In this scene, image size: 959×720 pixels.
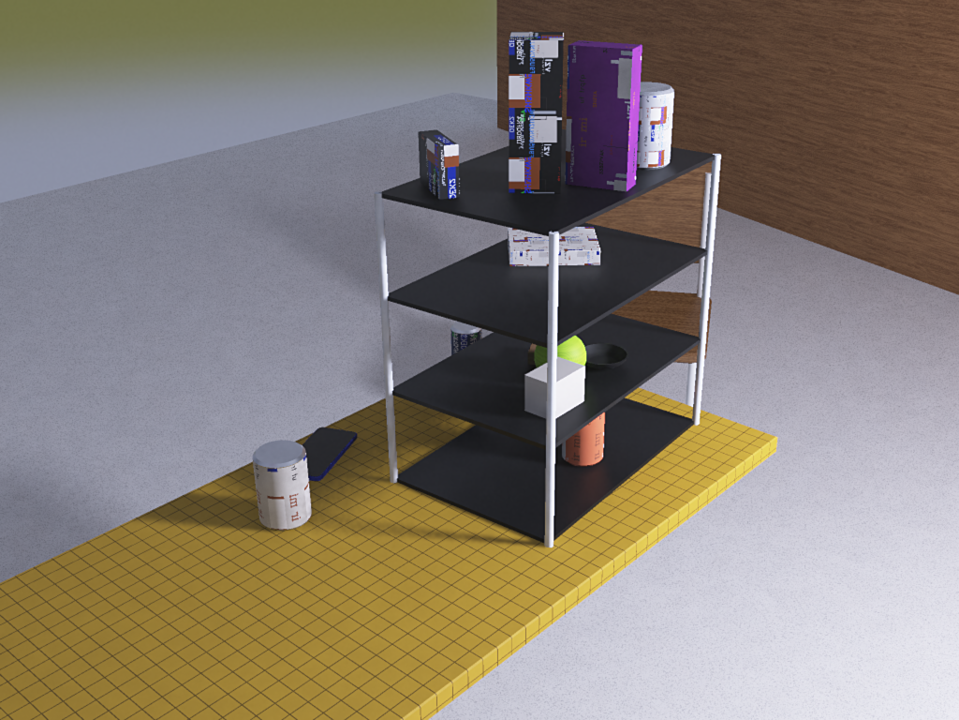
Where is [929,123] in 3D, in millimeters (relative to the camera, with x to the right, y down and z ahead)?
(1732, -910, 4288)

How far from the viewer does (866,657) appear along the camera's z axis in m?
2.48

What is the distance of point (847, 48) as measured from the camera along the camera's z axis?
14.860ft

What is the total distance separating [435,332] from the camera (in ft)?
13.47

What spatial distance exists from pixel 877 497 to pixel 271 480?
206.8cm

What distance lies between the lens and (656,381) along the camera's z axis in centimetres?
372.2

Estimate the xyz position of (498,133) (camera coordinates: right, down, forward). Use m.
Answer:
(0.117, -1.373, 6.765)

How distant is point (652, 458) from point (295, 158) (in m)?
4.92

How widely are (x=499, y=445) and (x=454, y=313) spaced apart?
343 millimetres

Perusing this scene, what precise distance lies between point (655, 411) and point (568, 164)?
534 mm

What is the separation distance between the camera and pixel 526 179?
1479 millimetres

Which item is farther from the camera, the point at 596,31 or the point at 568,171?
the point at 596,31

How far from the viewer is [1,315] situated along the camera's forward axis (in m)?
4.31

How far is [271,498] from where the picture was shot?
5.088 ft

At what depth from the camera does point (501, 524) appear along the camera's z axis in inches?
62.26

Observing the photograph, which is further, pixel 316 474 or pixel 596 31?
pixel 596 31

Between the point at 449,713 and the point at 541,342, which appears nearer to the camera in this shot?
the point at 541,342
